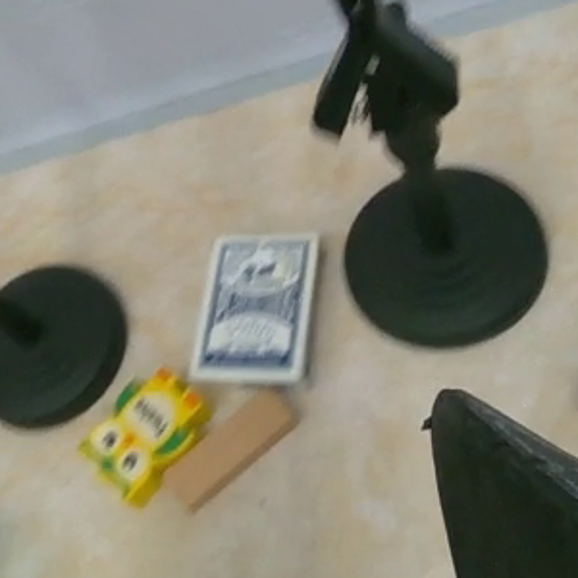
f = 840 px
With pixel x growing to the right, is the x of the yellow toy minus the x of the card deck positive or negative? negative
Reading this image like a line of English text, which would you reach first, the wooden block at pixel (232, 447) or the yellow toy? the yellow toy
